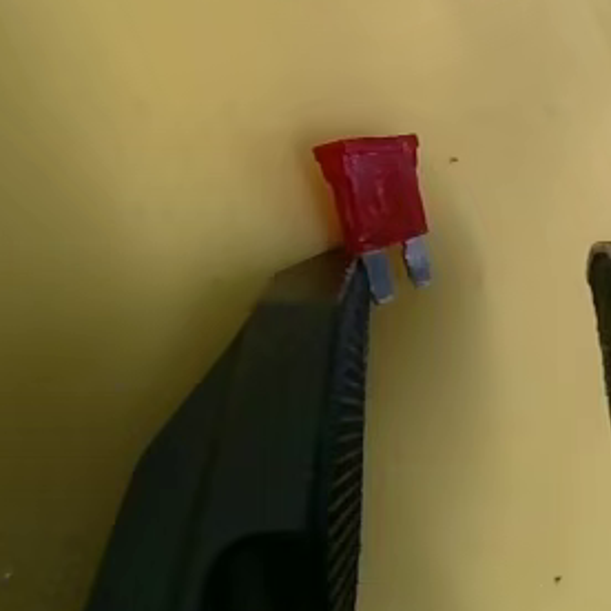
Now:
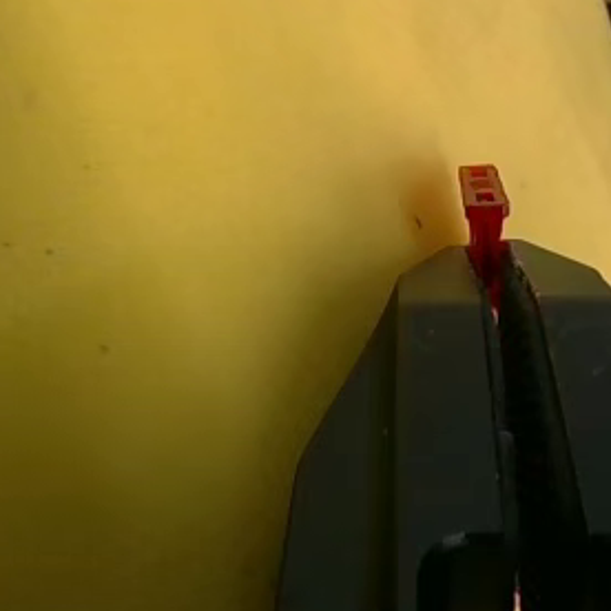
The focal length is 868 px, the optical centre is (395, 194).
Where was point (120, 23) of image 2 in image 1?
[190, 27]
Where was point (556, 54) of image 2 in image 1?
out of view
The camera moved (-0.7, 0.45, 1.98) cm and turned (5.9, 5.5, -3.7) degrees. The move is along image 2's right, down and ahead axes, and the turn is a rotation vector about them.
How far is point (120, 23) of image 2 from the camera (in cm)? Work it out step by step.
Same point in image 1: (190, 27)
Lens distortion: small
Corrected for the turn = (190, 27) rotated by (-5.9, -5.5, 3.7) degrees = (112, 99)
Shift in y = 99 - 23 = 76 px
Pixels from centre = 99 - 194 = -95 px
Depth = (focal length * move down - pixels from centre * move ahead) / shift = (868 * 0.45 - (-95) * 1.98) / 76 = (390.6 - (-188.1)) / 76 = 578.7 / 76 = 7.6 cm
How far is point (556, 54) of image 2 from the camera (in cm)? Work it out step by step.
Same point in image 1: out of view, so can't triangulate
Estimated depth ~ 17.9 cm
